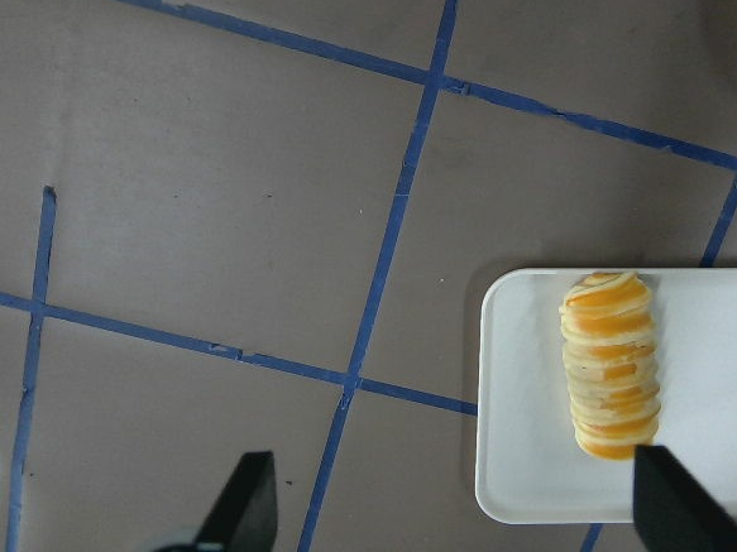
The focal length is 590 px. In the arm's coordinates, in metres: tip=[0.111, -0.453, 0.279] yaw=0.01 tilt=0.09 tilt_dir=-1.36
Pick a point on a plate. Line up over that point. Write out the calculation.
Plate: pixel (731, 353)
Where the gripper would land: (417, 252)
Gap right in the picture ≈ 0.243 m
Gap up in the picture ≈ -0.087 m
Picture right, in the arm's axes = (cos(yaw), sin(yaw)) = (cos(0.01), sin(0.01)) = (1.000, 0.010)
Picture up, in the arm's axes = (-sin(yaw), cos(yaw)) = (-0.010, 1.000)
Move = gap right · picture right + gap up · picture up = 0.243 · (1.000, 0.010) + (-0.087) · (-0.010, 1.000) = (0.244, -0.085) m
Target = tip + move = (0.111, -0.453) + (0.244, -0.085) = (0.355, -0.538) m
Distance to move = √(0.244² + (-0.085)²) = 0.258 m
Lined up before moving (within 0.02 m)? 0.258 ≥ 0.02, so no
